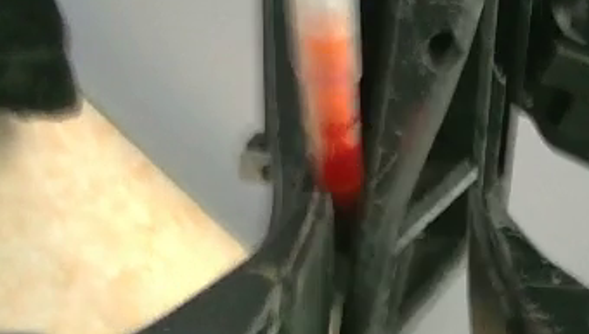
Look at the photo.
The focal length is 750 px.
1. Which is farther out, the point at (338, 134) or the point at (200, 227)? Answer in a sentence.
Of the two, the point at (338, 134) and the point at (200, 227), the farther is the point at (200, 227).
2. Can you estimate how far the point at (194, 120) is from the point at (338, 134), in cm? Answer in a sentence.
The direct distance between the point at (338, 134) and the point at (194, 120) works out to 69.8 cm.
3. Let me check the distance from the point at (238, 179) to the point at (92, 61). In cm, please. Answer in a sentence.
The segment joining the point at (238, 179) and the point at (92, 61) has a length of 19.7 cm.
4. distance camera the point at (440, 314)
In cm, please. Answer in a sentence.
The camera sees the point at (440, 314) at a depth of 81.9 cm.
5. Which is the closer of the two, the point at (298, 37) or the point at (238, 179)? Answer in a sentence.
Measured from the camera, the closer of the point at (298, 37) and the point at (238, 179) is the point at (298, 37).
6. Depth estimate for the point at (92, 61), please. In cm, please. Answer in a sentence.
From the viewpoint of this photo, the point at (92, 61) is 81.9 cm away.
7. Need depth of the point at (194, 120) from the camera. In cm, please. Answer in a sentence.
In this image, the depth of the point at (194, 120) is roughly 82.4 cm.
